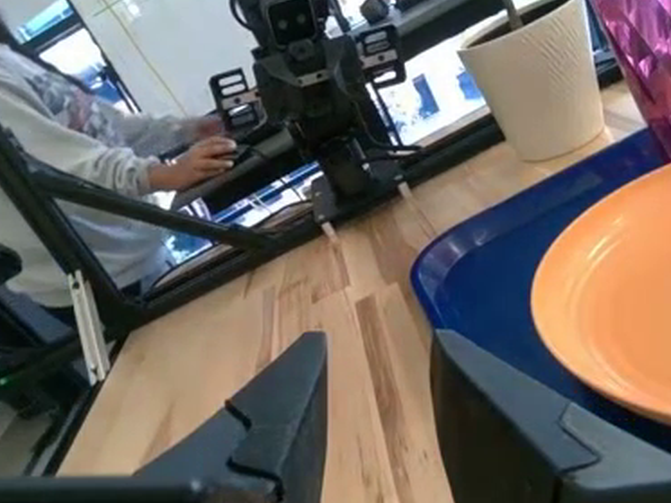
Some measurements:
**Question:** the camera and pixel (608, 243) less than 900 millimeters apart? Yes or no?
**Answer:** Yes

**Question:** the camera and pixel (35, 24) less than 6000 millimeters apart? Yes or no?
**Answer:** Yes

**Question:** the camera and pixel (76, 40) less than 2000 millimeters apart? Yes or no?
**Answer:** No

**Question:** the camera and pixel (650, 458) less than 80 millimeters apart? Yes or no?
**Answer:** Yes

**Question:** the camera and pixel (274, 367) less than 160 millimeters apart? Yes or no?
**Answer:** Yes

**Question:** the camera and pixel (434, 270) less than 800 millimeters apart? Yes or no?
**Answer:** Yes

